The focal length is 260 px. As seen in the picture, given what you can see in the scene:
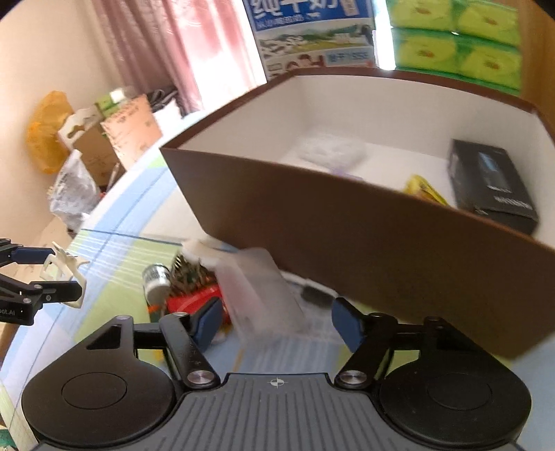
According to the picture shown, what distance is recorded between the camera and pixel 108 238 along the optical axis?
35.8 centimetres

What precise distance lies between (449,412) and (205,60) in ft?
5.572

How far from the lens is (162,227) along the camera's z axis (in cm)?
33.5

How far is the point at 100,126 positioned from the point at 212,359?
1161 millimetres

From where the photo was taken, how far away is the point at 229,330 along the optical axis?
0.214m

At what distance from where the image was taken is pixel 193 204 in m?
0.256

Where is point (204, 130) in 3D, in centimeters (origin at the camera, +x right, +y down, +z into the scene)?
(-7.5, -11.4, 24.7)

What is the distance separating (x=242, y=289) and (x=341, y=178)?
117mm

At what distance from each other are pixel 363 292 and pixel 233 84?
1552mm

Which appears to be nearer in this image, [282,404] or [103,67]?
[282,404]

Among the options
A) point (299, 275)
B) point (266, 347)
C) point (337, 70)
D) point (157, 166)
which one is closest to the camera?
point (266, 347)

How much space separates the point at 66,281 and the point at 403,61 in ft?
1.964

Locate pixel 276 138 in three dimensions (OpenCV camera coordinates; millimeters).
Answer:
(-1, -142, 345)

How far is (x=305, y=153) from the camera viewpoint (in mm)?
348

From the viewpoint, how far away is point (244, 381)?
56 millimetres

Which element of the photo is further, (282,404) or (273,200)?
(273,200)

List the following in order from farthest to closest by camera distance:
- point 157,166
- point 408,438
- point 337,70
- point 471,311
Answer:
point 157,166, point 337,70, point 471,311, point 408,438

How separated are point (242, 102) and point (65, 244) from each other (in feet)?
3.969

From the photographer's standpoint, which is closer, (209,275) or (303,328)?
(303,328)

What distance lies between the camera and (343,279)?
18.7cm

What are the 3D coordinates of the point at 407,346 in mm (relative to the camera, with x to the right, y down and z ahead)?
(47, 38, 80)

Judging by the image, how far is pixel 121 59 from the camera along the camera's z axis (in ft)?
4.172

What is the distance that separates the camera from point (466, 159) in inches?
8.57
